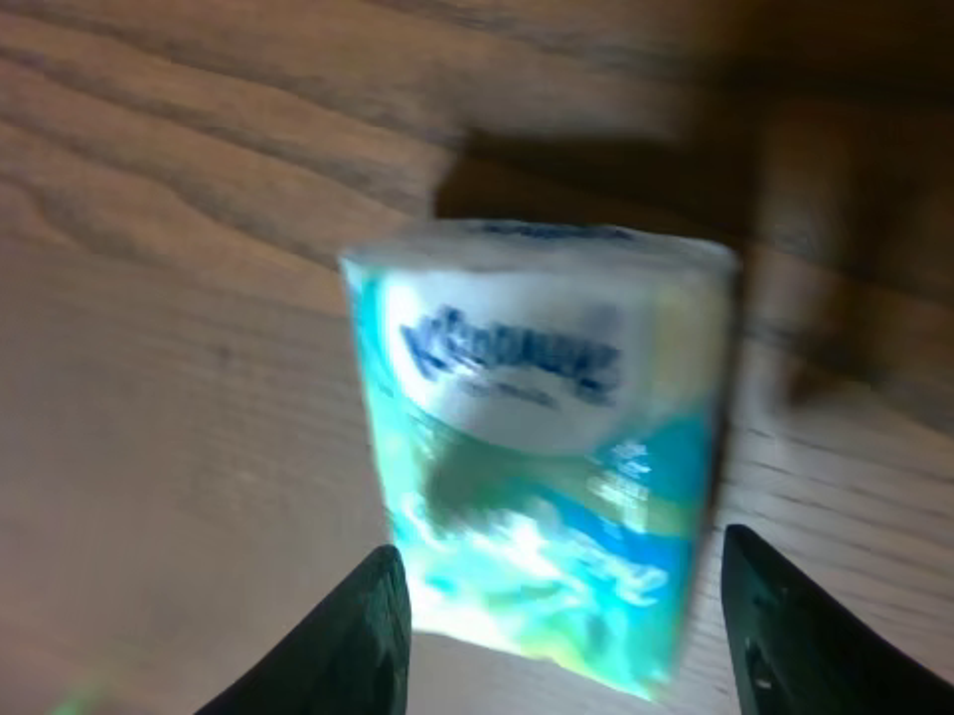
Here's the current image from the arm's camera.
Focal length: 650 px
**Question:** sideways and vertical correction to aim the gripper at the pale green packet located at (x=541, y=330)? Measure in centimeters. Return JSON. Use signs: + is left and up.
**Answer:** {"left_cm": 0.0, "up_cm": 4.0}

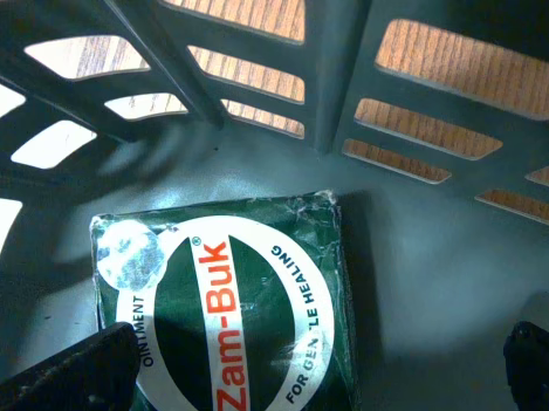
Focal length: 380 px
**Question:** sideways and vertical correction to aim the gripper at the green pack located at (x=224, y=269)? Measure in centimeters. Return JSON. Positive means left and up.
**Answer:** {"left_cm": 2.3, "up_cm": 1.7}

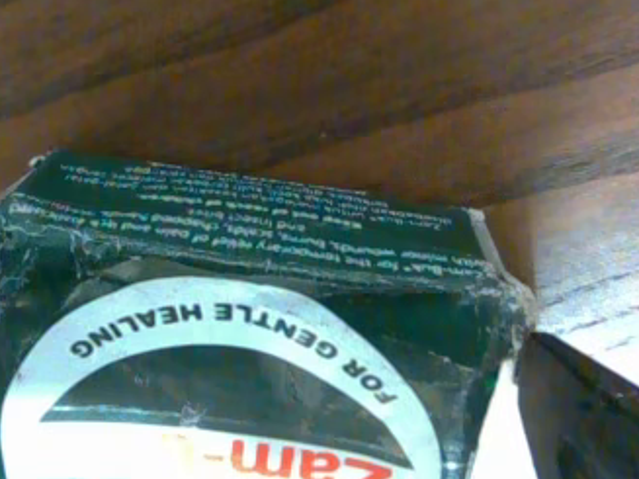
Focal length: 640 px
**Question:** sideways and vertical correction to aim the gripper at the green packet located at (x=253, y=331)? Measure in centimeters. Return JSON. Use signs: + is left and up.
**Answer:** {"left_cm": -0.1, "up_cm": 2.5}

